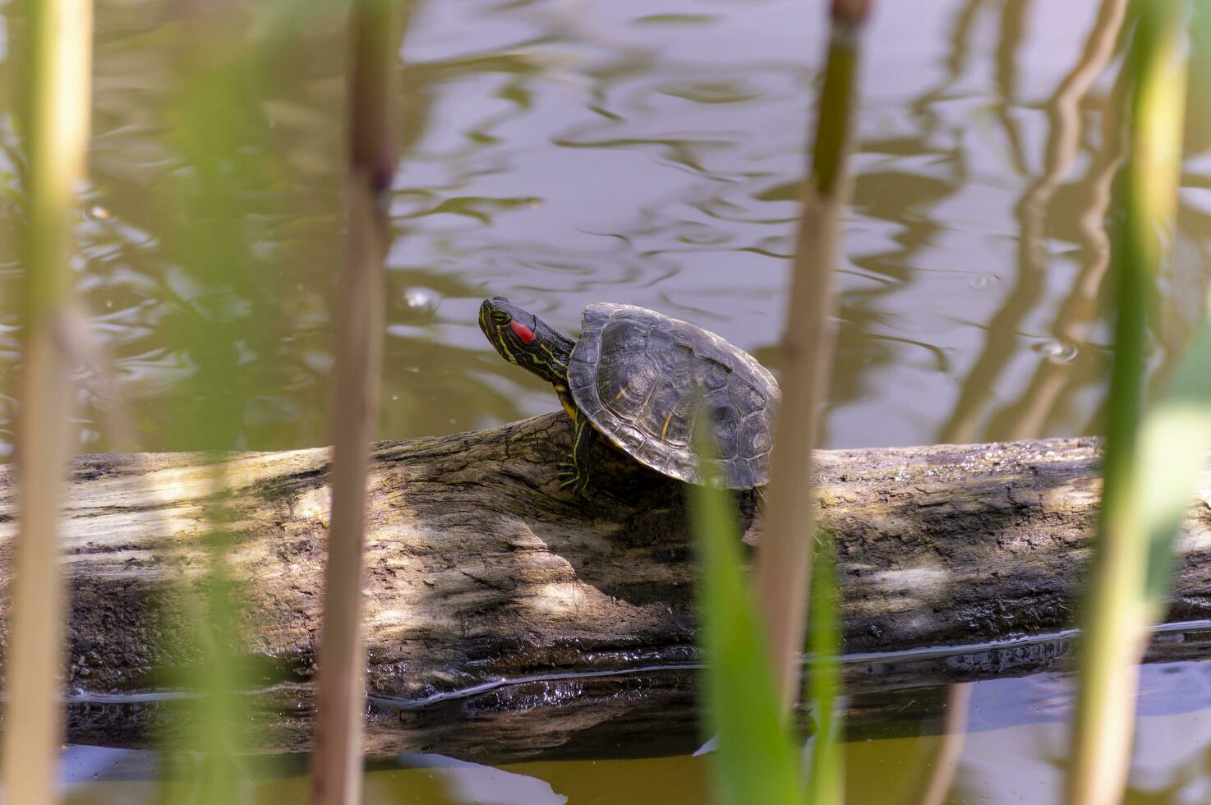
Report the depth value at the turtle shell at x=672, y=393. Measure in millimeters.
The camera is 1125 mm from the turtle shell at x=672, y=393.

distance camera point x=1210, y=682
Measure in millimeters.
It's roughly 1080 mm from the lens.

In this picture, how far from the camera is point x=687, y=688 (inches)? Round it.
Its depth is about 42 in.

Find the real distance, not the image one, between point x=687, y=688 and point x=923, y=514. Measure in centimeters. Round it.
21 cm or so.

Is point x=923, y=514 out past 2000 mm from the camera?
No

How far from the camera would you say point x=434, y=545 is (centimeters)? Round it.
Roughly 105 cm.

